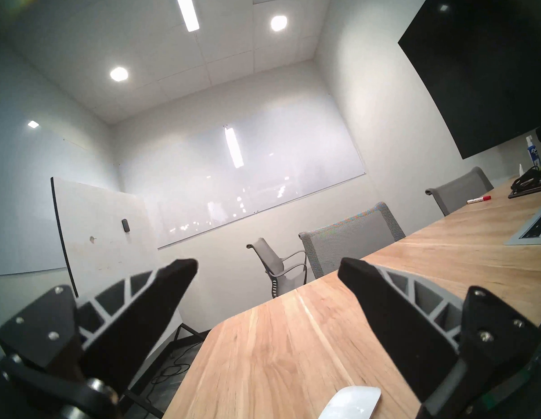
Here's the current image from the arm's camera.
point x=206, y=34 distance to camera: 198cm.
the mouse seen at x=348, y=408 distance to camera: 21cm.
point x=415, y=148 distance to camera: 183cm.
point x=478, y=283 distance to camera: 34cm.
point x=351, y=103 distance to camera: 250cm.
